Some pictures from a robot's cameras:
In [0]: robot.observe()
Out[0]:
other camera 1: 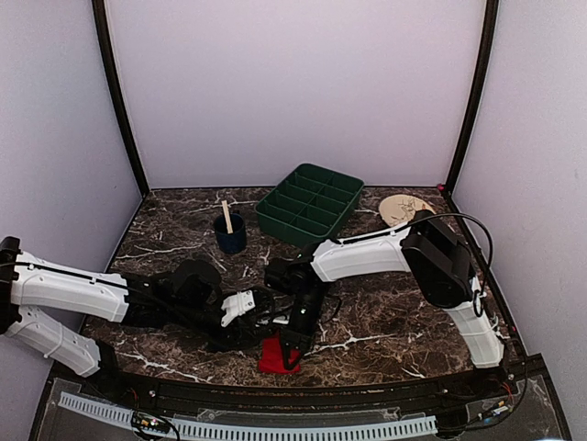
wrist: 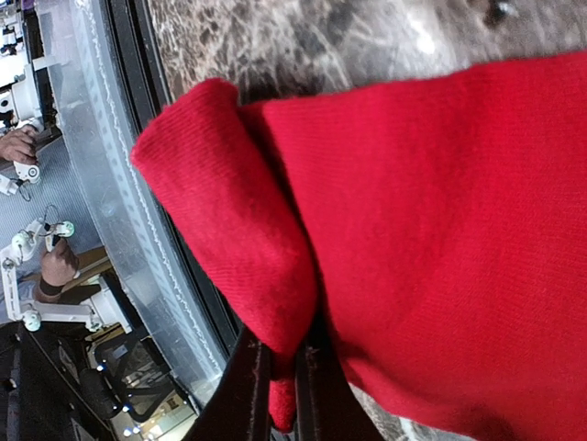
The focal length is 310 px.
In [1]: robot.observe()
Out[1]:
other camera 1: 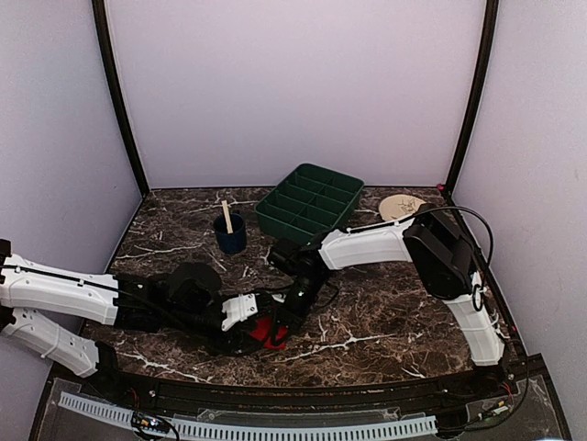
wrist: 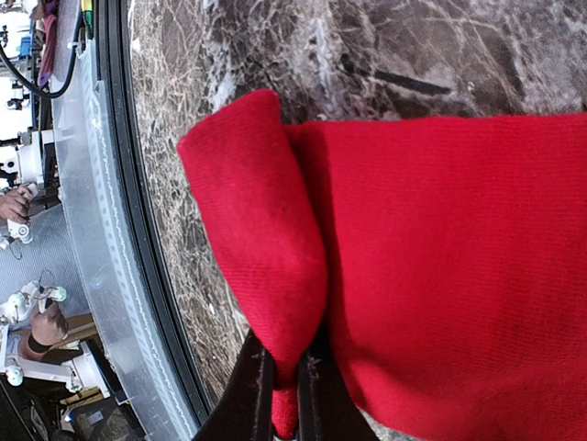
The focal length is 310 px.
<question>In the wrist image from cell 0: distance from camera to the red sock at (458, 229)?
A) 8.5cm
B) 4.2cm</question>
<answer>B</answer>
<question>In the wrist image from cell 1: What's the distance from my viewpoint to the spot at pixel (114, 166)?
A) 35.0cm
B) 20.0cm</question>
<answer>B</answer>
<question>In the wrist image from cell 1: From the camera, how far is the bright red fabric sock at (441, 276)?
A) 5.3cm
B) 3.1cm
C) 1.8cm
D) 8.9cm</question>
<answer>A</answer>
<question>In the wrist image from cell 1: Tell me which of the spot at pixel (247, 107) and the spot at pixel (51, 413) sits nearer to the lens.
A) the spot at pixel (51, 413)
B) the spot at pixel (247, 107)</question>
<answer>B</answer>
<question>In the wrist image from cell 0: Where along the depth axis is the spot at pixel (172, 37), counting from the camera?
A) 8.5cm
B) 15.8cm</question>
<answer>A</answer>
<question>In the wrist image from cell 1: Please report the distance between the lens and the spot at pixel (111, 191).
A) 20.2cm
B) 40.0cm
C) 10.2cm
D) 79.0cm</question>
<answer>A</answer>
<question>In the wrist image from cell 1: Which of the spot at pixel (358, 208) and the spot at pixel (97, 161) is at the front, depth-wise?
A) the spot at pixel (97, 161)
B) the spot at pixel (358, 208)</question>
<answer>B</answer>
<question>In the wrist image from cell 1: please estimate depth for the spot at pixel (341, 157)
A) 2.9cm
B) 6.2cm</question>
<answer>B</answer>
